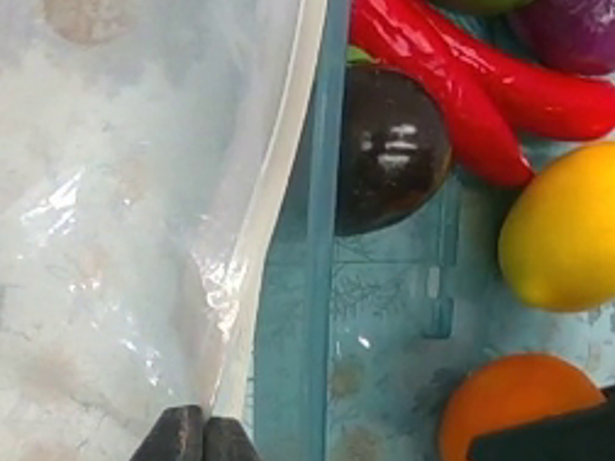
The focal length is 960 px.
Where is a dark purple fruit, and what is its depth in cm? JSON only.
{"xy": [394, 152], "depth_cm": 33.5}
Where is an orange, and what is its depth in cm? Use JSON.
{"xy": [525, 386], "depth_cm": 41.9}
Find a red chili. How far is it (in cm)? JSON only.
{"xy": [389, 30], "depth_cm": 35.8}
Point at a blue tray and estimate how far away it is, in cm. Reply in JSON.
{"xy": [372, 323], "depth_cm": 42.1}
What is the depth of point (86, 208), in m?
0.334
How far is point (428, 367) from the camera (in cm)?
44.4
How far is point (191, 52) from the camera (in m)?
0.339
